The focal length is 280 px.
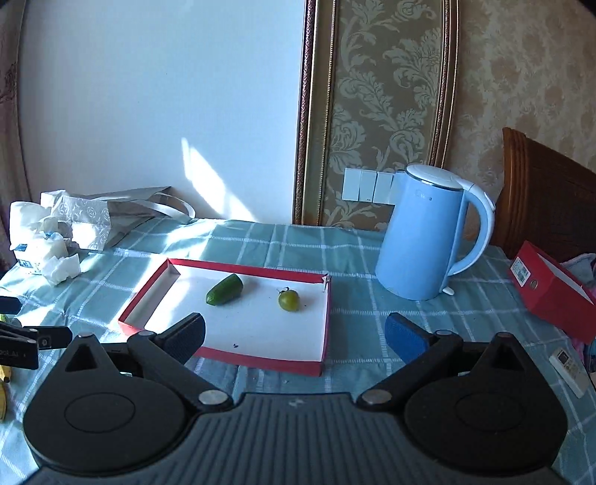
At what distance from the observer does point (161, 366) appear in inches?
2.59

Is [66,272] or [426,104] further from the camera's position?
[426,104]

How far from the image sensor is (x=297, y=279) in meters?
0.497

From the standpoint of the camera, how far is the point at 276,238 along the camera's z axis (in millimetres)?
656

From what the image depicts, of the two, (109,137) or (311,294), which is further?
(109,137)

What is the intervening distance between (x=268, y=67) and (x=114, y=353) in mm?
763

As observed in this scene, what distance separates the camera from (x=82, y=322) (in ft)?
1.224

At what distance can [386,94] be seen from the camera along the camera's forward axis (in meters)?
0.601

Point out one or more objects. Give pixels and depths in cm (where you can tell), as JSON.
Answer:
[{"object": "red-rimmed white tray", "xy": [231, 356], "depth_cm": 34.0}, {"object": "red box", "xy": [547, 289]}, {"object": "yellow fruit", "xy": [0, 393]}, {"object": "blue kettle", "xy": [428, 234], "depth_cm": 43.9}, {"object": "small green tomato", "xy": [288, 299], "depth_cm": 44.0}, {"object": "green cucumber", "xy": [224, 289], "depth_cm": 44.7}]

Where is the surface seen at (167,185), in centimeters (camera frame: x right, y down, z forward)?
(-42.6, -21.1, 84.5)

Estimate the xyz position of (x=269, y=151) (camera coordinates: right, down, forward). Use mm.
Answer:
(-74, -279, 766)

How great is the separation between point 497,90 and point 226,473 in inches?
39.01

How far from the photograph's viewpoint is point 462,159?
0.711 metres

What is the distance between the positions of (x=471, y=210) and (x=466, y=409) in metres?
0.854

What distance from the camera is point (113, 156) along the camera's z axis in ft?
2.584

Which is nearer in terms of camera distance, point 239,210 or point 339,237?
point 339,237

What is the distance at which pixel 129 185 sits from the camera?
842mm

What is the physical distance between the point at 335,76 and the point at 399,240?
0.429m
